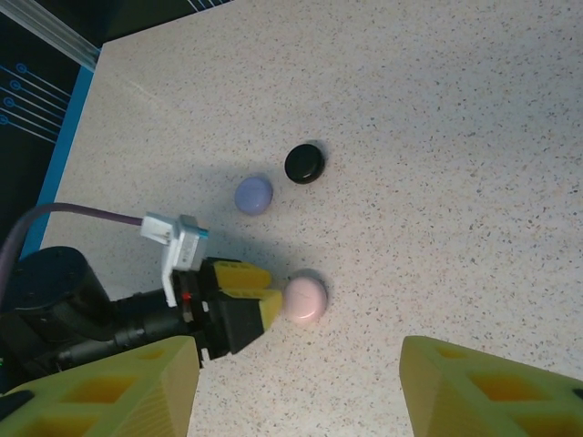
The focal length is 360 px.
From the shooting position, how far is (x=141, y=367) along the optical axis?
7.3 centimetres

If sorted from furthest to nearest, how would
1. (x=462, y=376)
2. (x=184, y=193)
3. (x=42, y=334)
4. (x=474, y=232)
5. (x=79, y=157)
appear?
(x=79, y=157) > (x=184, y=193) > (x=474, y=232) > (x=42, y=334) > (x=462, y=376)

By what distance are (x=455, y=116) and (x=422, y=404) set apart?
1.168 ft

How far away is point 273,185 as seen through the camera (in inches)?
17.70

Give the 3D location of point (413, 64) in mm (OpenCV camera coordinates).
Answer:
(139, -182, 408)

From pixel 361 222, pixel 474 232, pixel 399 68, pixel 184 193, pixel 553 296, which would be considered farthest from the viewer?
pixel 184 193

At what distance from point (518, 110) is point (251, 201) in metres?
0.297

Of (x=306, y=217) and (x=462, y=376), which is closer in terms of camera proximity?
(x=462, y=376)

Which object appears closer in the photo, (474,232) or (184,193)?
(474,232)

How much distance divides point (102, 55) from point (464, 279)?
801 mm

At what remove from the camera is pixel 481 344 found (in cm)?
30.5

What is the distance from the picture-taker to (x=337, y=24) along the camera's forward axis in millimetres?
475

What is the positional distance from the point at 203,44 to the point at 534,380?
652 millimetres

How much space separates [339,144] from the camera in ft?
1.388

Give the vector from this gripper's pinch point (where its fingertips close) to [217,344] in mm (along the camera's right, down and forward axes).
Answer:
(-70, 76, 229)

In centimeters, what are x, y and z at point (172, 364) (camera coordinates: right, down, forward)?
(-2.6, 3.1, 7.7)

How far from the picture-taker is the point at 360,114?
1.385ft

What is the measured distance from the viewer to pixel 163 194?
21.15 inches

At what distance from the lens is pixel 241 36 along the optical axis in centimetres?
55.5

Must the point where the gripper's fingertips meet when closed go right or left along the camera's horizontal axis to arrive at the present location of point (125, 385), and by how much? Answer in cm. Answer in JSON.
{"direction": "left", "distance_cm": 3.4}

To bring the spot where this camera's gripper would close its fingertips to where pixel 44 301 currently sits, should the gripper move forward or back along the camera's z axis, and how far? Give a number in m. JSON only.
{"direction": "forward", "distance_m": 0.154}

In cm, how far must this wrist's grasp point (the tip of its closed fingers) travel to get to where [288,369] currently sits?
30.8

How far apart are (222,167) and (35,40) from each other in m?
0.548

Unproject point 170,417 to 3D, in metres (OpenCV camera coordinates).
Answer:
(-0.026, 0.042, 0.076)

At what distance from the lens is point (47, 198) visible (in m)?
0.698

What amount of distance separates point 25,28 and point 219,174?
0.558 m
